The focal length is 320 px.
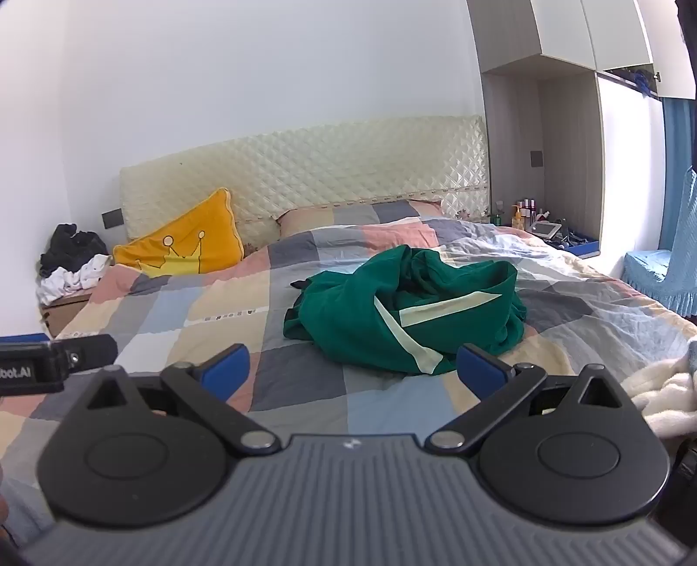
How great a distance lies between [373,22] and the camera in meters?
1.250

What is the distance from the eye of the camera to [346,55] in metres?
1.297

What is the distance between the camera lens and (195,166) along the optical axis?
1288 mm

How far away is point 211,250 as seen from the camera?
1.193 m

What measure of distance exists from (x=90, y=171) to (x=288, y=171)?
3.773ft

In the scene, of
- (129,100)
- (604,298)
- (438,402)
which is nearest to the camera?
(438,402)

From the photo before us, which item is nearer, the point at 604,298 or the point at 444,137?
the point at 604,298

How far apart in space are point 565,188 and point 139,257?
2.095 metres

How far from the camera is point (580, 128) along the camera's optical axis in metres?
1.178

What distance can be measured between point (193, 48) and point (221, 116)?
16.60 inches

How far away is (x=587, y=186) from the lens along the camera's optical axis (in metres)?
1.244

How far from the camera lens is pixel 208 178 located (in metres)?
1.303

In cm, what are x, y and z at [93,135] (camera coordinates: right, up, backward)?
(-139.9, 71.6, -119.2)

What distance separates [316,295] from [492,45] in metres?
1.425

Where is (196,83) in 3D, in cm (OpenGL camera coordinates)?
(-75.7, 88.9, -123.2)

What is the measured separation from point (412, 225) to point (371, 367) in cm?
72.1

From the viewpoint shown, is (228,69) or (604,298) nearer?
(604,298)

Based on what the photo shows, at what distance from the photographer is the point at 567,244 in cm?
125.4

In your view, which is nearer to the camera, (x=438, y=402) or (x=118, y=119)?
(x=438, y=402)

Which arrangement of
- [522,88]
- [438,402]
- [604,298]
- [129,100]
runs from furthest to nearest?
[522,88]
[129,100]
[604,298]
[438,402]

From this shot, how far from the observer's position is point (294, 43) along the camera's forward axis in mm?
1245

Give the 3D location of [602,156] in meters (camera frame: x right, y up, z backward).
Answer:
(1.140, 0.518, -1.098)

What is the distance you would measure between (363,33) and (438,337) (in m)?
1.470
